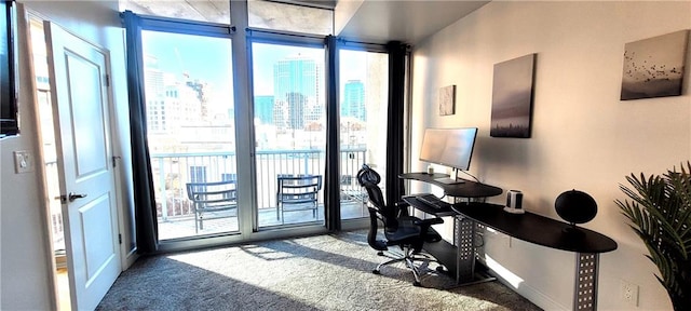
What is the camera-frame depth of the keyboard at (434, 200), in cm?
276.8
